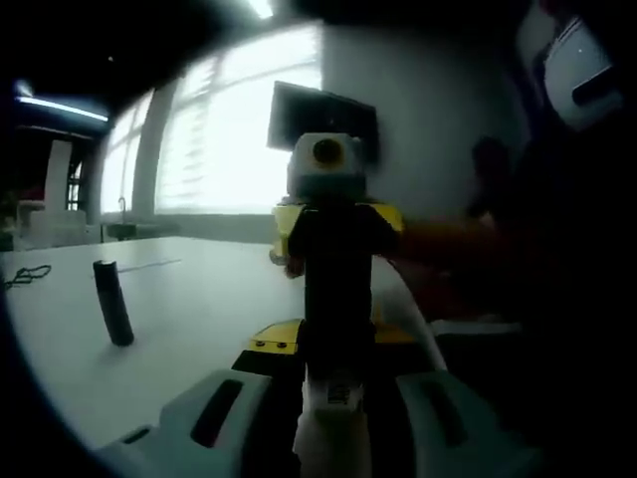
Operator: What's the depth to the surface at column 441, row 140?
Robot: Close to 104.6 cm.
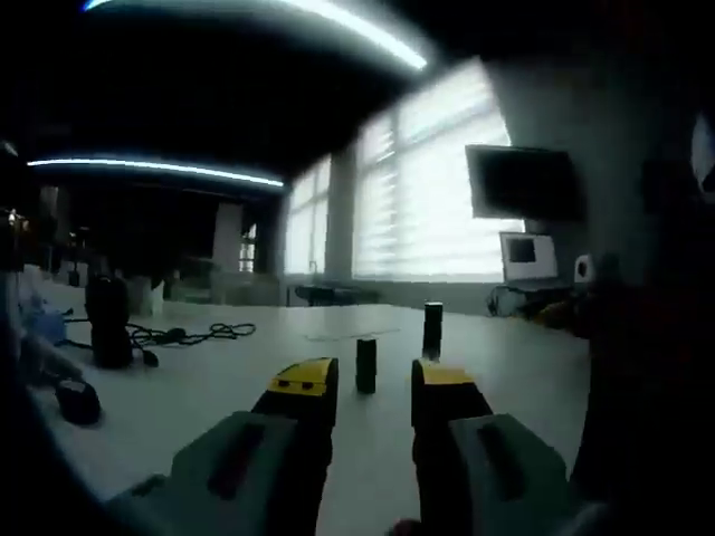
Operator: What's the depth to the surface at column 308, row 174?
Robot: Close to 360.3 cm.
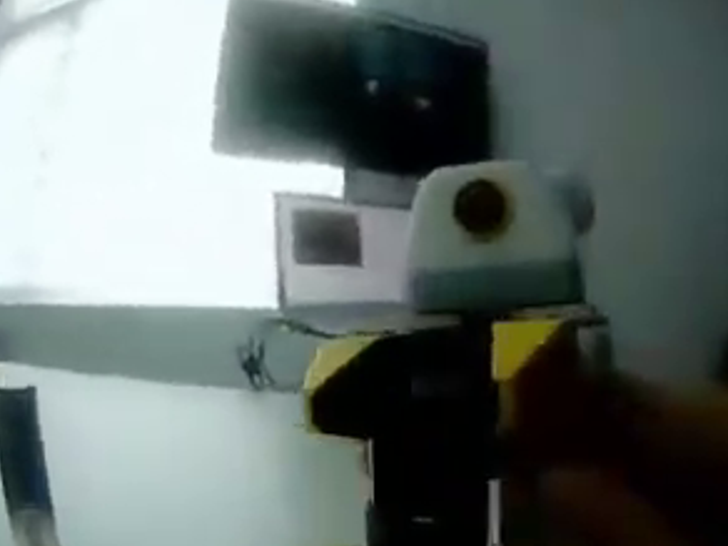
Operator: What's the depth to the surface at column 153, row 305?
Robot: Close to 146.1 cm.
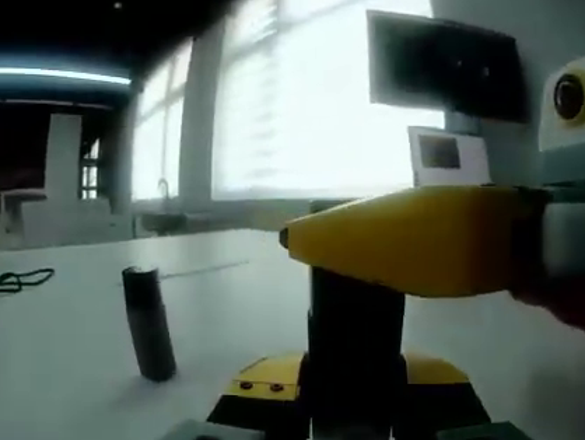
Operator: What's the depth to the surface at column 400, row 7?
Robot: Close to 117.0 cm.
